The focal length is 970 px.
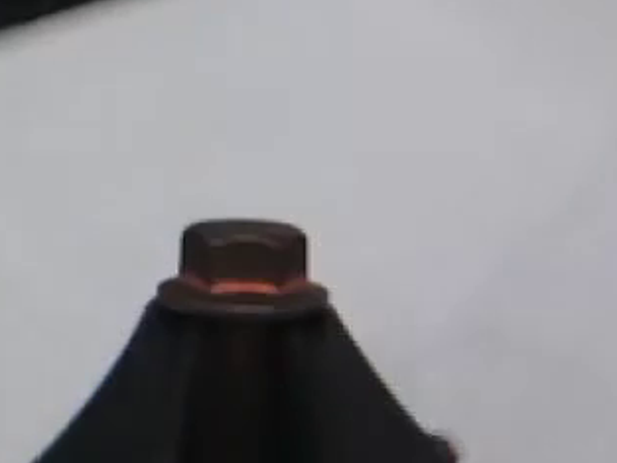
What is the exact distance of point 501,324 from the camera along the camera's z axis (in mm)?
496

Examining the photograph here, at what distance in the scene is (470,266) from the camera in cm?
51.9

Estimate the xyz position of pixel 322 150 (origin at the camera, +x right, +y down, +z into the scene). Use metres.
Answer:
(0.008, -0.046, 0.554)

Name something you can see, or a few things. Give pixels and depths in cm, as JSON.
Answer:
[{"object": "bolt", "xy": [245, 261], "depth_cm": 11.3}]

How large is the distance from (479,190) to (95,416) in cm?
49.6

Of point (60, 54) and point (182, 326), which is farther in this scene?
point (60, 54)

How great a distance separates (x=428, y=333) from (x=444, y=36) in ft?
0.93

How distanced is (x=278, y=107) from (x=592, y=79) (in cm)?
21.0

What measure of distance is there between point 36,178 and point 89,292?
76 millimetres

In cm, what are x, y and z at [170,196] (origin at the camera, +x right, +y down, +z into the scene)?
(-7.0, -1.8, 49.1)

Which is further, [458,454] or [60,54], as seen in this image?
[60,54]

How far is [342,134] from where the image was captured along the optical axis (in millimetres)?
570

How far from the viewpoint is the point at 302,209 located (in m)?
0.51

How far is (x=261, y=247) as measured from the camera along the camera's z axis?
113 mm

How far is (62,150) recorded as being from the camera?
0.49 m

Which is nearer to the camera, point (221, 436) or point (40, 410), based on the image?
point (221, 436)

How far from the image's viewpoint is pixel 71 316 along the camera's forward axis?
419 mm

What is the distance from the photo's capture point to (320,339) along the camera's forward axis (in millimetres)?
106
